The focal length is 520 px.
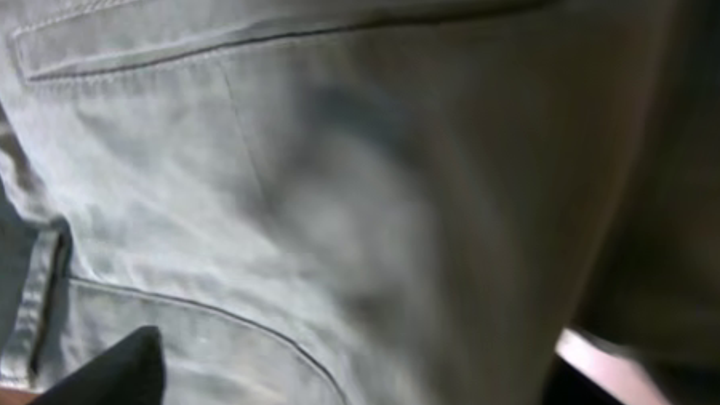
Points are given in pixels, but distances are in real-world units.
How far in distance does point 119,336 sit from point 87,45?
84mm

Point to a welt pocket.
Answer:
(292, 29)

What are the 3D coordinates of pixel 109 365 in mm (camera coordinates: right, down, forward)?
(-40, 26, 82)

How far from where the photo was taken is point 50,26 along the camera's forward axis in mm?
124

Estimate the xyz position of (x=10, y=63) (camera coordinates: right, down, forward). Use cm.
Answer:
(-9.6, -3.8, 13.5)

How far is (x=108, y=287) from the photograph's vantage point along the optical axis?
157mm

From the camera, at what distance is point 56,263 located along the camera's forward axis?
16.5cm

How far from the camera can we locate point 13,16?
0.129 m

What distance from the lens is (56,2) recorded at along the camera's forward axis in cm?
12.0

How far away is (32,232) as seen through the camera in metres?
0.168

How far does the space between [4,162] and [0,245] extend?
28mm

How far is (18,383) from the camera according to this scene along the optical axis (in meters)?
0.149

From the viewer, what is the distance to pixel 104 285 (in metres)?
0.158
